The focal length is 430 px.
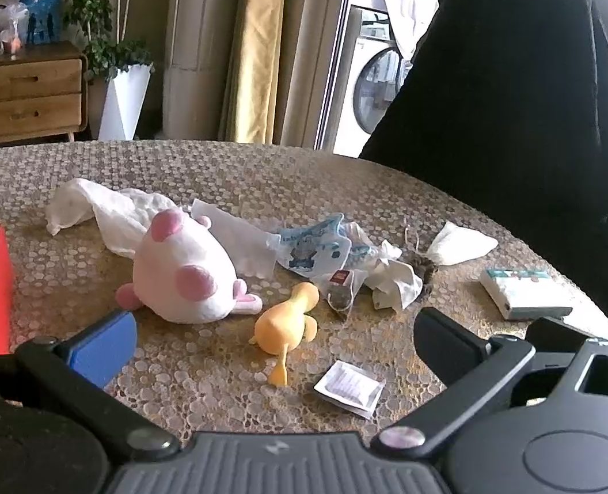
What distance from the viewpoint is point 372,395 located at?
346 mm

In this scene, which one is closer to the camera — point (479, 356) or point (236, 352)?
point (479, 356)

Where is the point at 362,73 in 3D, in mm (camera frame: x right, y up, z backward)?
(284, 809, -1898)

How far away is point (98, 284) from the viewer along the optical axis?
1.351 feet

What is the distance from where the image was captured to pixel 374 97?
2.05 m

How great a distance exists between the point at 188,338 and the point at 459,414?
1.096ft

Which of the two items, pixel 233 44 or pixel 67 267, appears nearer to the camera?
pixel 67 267

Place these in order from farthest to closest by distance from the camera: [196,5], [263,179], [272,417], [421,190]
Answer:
[196,5], [421,190], [263,179], [272,417]

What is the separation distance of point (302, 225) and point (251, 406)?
316 millimetres

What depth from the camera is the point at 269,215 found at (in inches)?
23.55

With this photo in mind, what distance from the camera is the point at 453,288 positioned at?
20.56 inches

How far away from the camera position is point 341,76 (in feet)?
5.96

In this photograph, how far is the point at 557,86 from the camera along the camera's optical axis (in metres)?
0.73

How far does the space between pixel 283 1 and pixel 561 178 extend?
1.33 meters

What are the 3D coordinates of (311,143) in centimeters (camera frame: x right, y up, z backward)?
(3.5, 46.6, -189.9)

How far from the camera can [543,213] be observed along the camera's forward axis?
0.79 m

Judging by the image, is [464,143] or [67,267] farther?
[464,143]

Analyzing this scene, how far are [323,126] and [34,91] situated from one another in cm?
125.4

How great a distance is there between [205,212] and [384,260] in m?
0.21

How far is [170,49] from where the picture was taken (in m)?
1.68

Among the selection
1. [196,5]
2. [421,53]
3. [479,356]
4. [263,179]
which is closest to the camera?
[479,356]

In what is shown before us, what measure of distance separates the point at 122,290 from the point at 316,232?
0.812 ft

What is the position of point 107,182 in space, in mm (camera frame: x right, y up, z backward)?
(-294, 93, -594)
